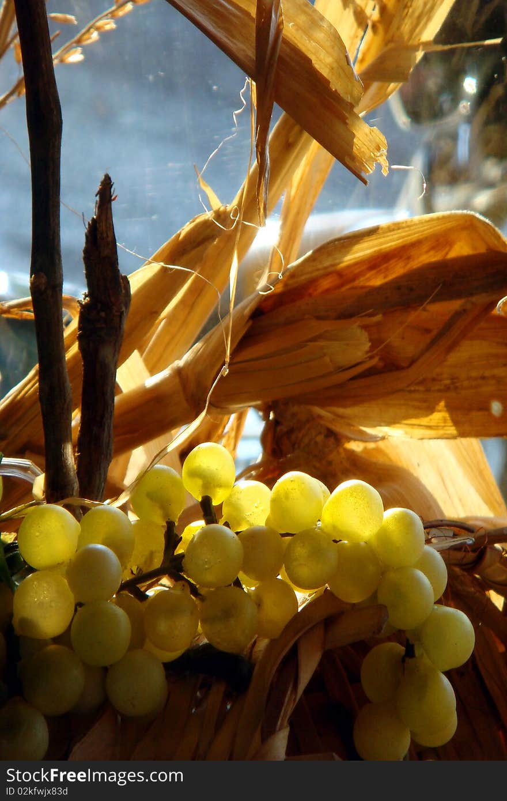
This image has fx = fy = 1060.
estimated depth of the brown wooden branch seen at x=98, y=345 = 32.2 cm
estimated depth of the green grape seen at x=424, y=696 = 30.5 cm
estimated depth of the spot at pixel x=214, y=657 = 32.3 cm
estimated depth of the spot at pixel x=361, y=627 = 30.4 cm
